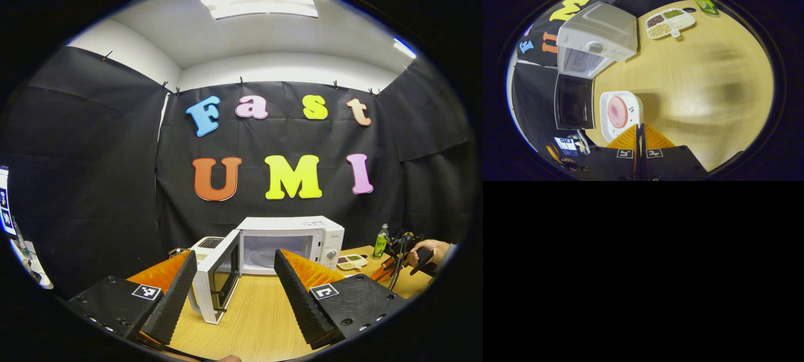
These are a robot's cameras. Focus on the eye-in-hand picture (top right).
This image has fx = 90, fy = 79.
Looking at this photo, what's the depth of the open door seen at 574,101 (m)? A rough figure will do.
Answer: 0.40 m
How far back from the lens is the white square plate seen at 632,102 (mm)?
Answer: 169 mm
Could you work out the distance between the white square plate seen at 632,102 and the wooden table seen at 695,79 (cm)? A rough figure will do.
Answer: 13 cm
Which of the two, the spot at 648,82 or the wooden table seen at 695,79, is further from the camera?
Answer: the spot at 648,82
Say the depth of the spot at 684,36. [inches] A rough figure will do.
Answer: 6 in
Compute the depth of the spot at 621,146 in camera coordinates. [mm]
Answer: 78 mm
